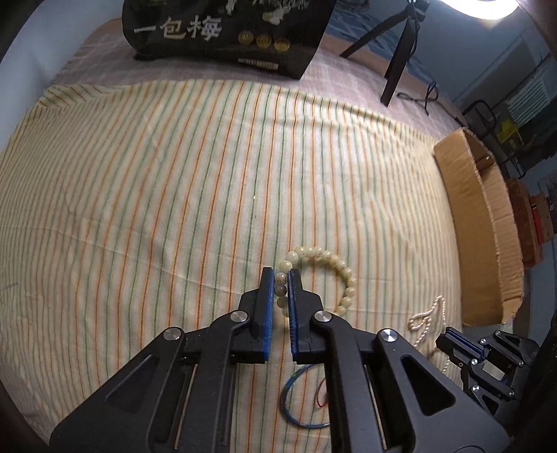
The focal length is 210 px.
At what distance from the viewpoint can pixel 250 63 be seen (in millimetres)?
197

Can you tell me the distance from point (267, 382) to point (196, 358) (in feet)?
0.26

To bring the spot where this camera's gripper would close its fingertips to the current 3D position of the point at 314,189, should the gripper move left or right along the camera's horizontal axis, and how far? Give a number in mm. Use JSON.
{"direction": "right", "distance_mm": 28}

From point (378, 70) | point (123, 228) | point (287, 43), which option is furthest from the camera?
point (378, 70)

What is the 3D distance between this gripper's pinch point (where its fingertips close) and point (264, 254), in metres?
0.02

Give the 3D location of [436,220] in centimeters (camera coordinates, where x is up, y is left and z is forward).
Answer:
(-0.1, -18.0, 19.7)

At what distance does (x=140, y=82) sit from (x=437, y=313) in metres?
0.39

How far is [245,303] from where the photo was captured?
3.48 inches

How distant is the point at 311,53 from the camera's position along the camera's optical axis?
0.18m

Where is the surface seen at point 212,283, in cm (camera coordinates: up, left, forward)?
(-3.9, 4.0, 12.4)

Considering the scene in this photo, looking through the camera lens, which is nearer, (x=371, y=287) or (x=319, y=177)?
(x=371, y=287)

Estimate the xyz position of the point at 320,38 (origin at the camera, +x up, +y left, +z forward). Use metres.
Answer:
(0.189, -0.044, 0.162)

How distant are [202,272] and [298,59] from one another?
23.1 centimetres

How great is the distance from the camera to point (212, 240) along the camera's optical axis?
0.13m

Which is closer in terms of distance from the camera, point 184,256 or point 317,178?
point 184,256

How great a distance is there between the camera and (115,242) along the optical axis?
0.366 feet

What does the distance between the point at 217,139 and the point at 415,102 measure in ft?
1.25

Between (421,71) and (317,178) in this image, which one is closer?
(317,178)

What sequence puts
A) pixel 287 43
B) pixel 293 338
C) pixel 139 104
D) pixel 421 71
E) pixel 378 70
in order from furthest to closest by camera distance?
1. pixel 421 71
2. pixel 378 70
3. pixel 287 43
4. pixel 139 104
5. pixel 293 338

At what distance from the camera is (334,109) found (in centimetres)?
20.6

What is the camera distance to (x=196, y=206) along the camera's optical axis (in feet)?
0.45

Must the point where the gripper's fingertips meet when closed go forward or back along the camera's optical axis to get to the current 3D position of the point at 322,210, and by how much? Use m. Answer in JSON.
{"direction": "forward", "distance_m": 0.030}

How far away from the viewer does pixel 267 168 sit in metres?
0.16

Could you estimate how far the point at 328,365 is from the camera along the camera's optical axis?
61 millimetres

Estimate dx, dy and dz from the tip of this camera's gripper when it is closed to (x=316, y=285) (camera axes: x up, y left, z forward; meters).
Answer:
(-0.010, -0.026, 0.011)

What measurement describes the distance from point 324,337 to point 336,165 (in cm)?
14.7

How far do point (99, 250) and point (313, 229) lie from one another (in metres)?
0.15
